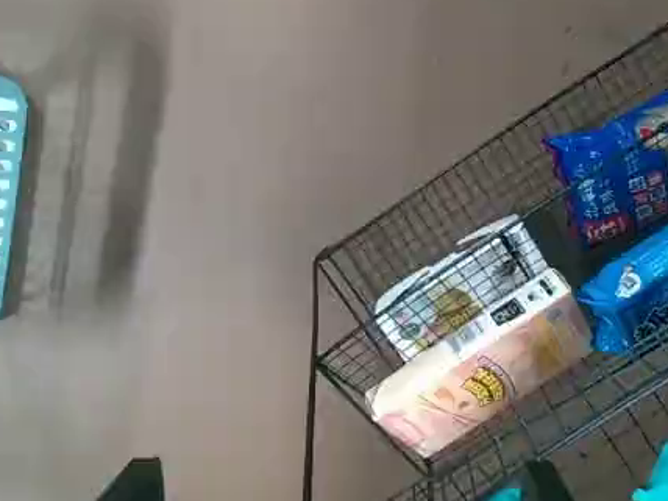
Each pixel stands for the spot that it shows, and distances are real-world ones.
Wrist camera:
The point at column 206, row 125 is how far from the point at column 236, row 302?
177 millimeters
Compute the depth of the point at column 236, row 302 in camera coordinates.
621 millimeters
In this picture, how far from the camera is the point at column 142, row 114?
605 millimeters
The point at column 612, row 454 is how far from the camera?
584 millimeters
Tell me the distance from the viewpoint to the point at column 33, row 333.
660 millimeters
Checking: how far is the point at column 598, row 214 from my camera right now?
509 millimeters
